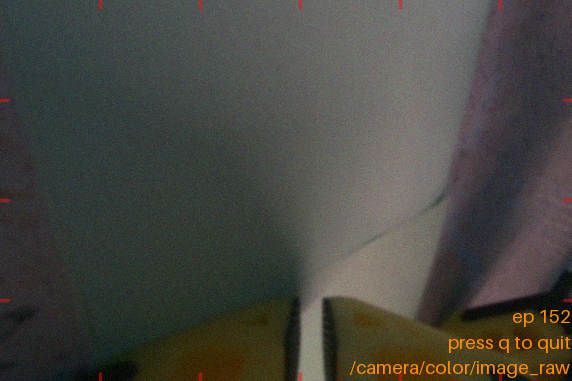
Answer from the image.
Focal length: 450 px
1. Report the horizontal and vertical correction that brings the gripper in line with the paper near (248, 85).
1.0 centimeters to the left, then 5.2 centimeters up
